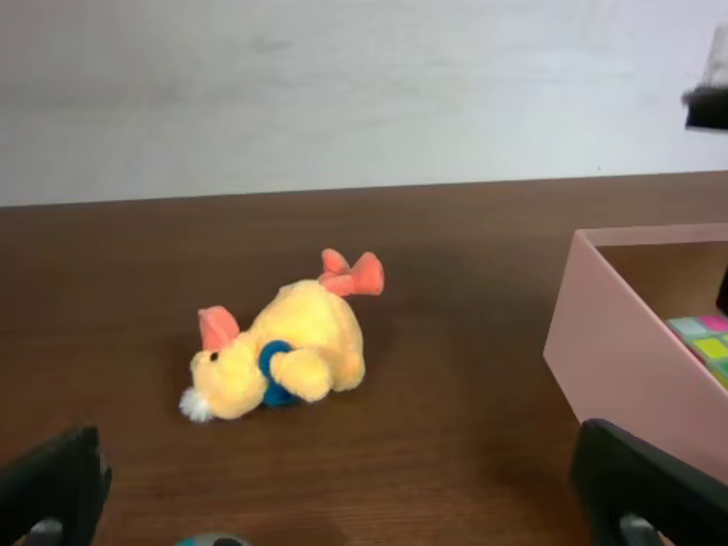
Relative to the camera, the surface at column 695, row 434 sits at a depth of 20.7 cm.
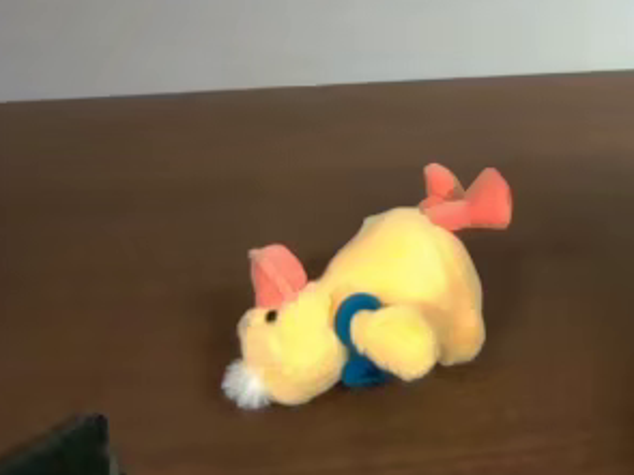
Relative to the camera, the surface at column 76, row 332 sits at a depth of 39.9 cm.
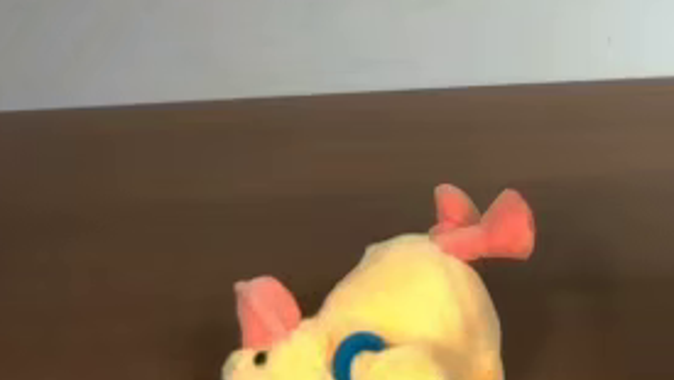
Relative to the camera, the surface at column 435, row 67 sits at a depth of 62.2 cm.
